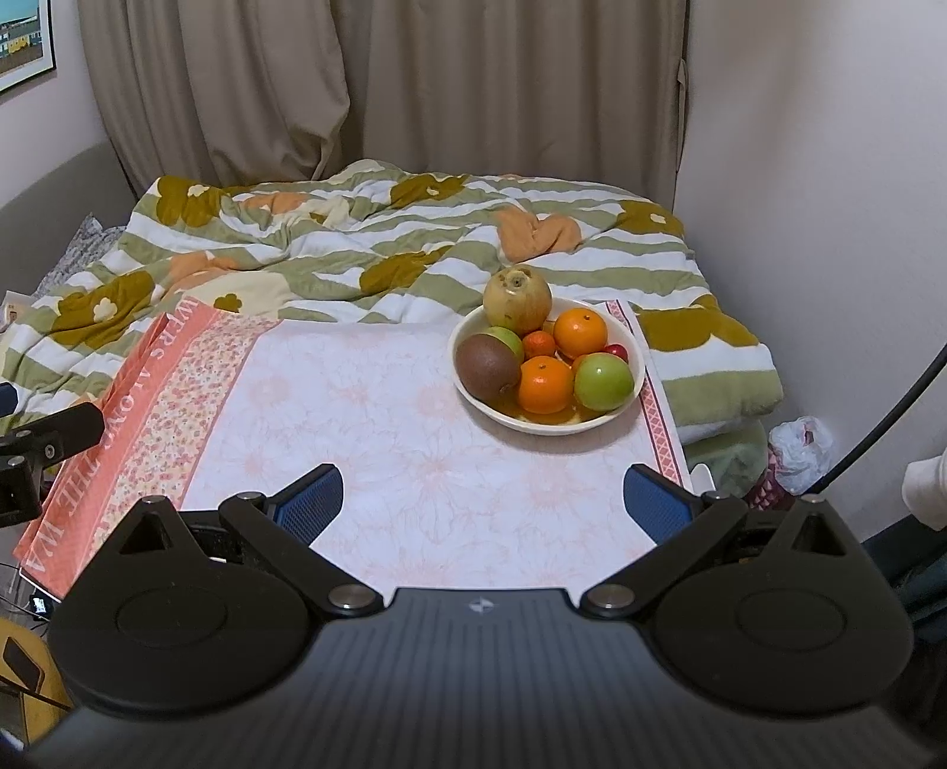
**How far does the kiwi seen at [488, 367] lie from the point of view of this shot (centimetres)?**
38.6 centimetres

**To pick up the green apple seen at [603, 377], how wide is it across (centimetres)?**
5.3 centimetres

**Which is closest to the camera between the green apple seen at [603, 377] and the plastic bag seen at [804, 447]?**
the green apple

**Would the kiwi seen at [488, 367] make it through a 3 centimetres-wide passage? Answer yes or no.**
no

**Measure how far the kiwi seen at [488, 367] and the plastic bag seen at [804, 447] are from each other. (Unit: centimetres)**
69.7 centimetres

